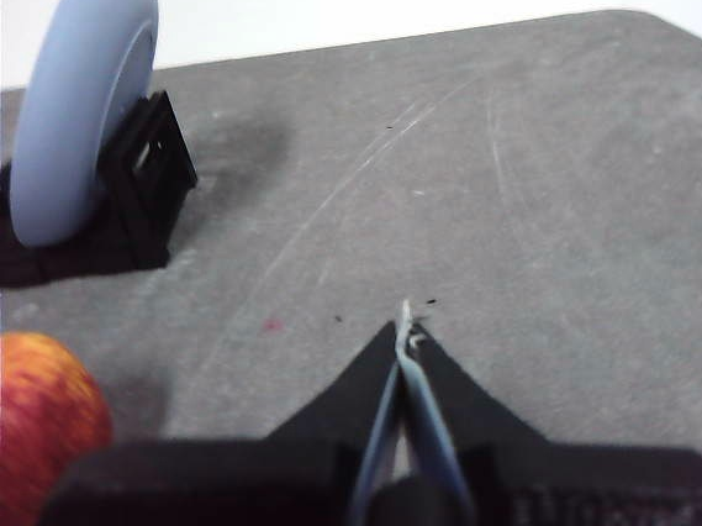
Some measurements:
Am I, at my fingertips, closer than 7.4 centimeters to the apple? No
